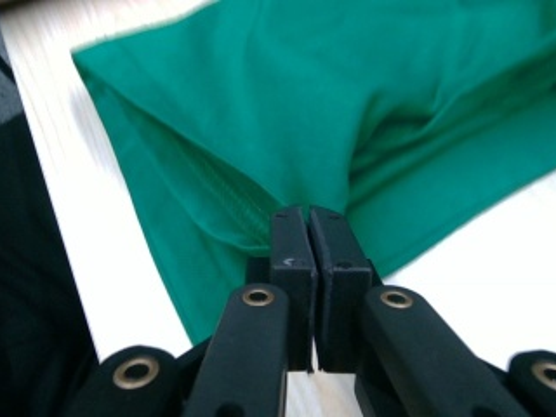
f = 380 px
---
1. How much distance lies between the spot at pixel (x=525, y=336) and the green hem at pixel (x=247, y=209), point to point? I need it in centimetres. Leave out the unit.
11.2
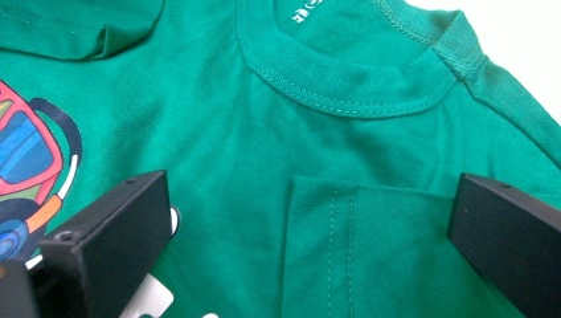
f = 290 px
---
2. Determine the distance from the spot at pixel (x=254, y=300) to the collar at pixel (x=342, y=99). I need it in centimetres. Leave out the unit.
7.0
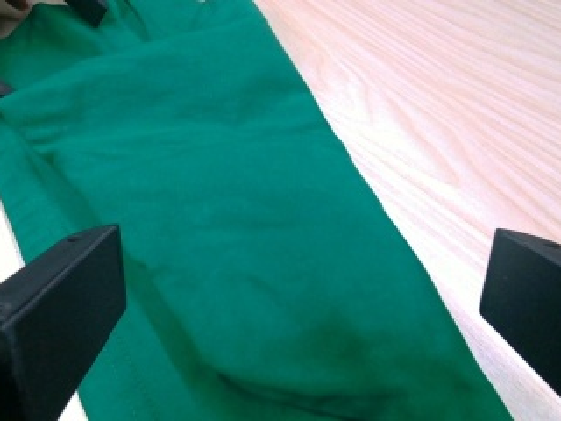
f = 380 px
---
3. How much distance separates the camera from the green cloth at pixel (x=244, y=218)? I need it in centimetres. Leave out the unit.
16.9
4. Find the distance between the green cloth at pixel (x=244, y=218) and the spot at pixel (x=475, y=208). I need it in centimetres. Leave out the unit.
11.1
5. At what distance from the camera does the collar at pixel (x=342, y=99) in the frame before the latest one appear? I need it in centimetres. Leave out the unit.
10.1
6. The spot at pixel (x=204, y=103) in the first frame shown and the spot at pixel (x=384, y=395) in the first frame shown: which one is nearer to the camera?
spot at pixel (x=384, y=395) in the first frame shown
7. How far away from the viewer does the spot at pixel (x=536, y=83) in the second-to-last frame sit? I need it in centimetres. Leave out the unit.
11.6
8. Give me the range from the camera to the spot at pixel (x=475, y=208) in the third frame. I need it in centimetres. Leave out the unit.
18.7
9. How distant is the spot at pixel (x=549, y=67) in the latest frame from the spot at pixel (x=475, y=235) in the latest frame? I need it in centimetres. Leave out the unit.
14.7
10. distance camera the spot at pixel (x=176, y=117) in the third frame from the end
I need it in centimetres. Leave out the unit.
17.4
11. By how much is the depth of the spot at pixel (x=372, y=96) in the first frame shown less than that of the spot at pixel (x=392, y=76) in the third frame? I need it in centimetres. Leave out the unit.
6.7
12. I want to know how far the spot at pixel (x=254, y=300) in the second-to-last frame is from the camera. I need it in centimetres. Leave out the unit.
7.7
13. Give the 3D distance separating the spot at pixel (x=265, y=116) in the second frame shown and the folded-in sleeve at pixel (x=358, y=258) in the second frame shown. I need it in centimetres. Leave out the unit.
5.4
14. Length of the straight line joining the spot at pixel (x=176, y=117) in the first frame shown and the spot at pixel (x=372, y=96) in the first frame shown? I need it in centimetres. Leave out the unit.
9.1
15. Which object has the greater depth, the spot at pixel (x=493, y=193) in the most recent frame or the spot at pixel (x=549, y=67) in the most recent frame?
spot at pixel (x=549, y=67) in the most recent frame
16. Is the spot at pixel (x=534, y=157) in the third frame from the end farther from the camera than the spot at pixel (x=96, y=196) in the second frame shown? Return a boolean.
true
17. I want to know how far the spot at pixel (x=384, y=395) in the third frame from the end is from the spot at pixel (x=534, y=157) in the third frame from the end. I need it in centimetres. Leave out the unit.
14.9
